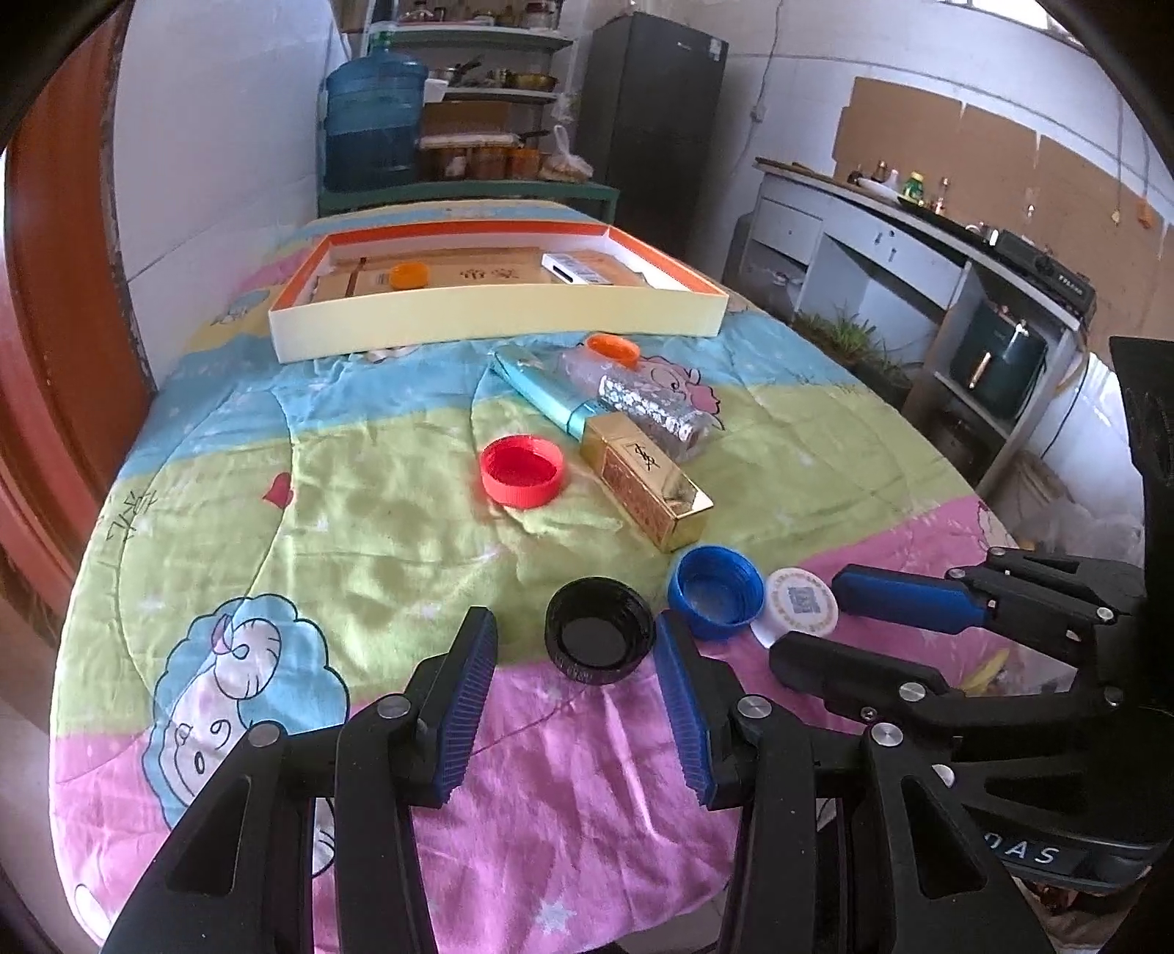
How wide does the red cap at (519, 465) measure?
About 3.0 centimeters
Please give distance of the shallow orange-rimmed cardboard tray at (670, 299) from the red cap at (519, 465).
About 17.9 centimeters
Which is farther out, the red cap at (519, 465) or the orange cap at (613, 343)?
The orange cap
